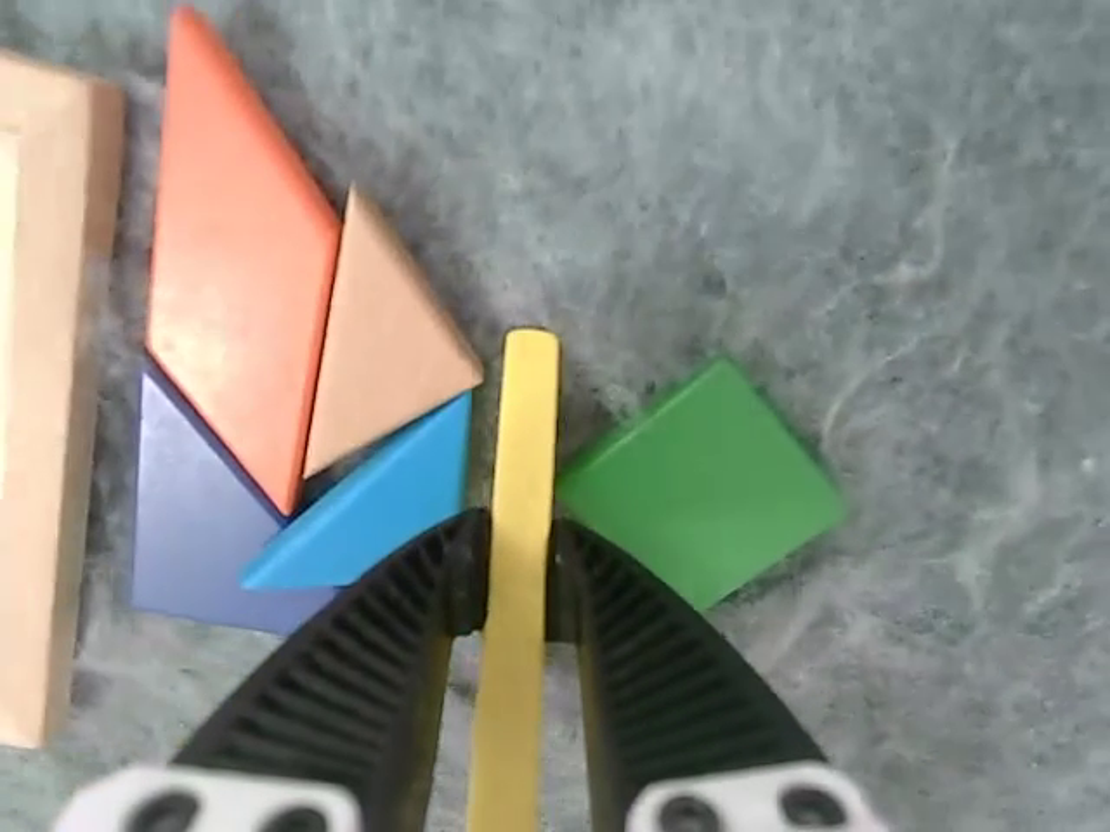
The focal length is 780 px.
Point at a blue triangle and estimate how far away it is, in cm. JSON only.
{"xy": [375, 513], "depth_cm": 12.8}
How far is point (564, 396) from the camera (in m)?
0.131
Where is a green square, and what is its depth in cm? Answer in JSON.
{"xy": [701, 484], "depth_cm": 13.0}
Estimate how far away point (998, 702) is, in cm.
15.4
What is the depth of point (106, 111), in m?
0.109
